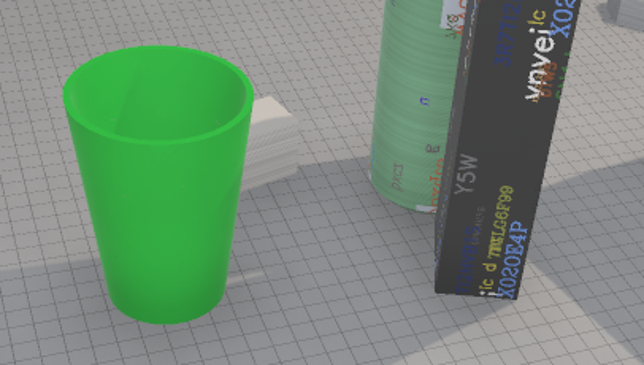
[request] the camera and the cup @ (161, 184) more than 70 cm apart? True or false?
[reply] false
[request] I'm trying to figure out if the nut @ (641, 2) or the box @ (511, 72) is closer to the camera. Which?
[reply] the box
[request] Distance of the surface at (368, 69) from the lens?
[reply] 69.1 cm
